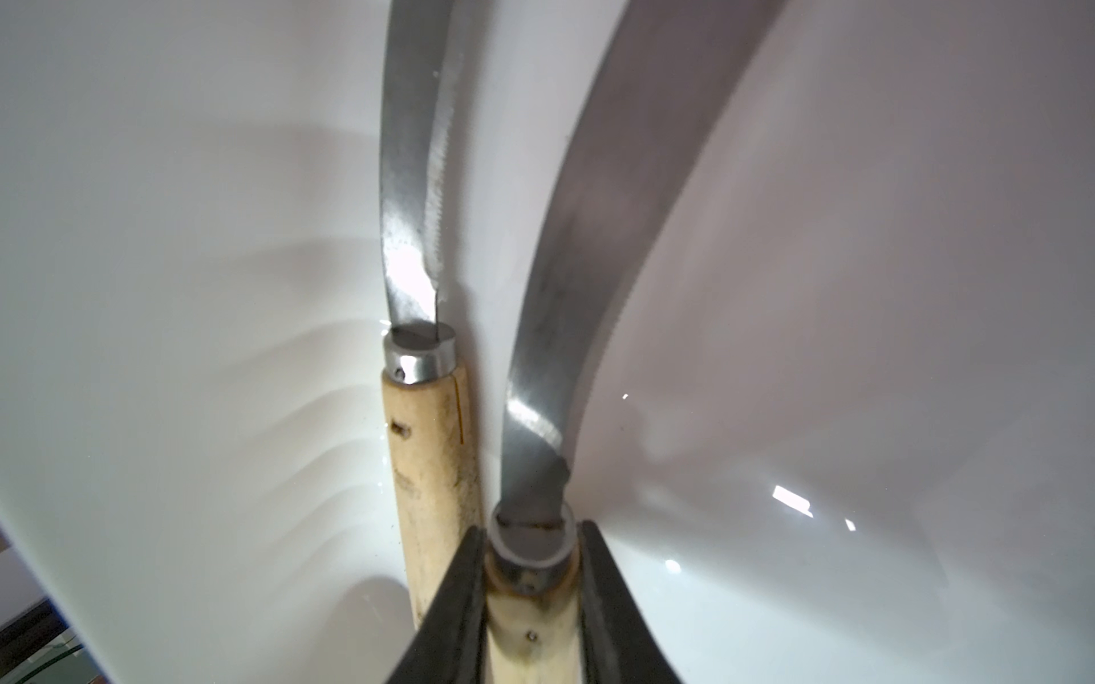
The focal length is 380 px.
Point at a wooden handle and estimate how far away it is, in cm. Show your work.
Location: (435, 466)
Edges: (396, 500), (479, 489)
Size in the image = √((479 - 396)² + (500 - 489)²) = 84 px
True size ≈ 2.2 cm
Depth = focal length · true size / size in the image = 380 · 2.2 / 84 = 10.0 cm
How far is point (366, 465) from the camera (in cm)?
12.6
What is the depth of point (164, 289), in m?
0.068
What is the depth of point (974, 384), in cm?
5.7
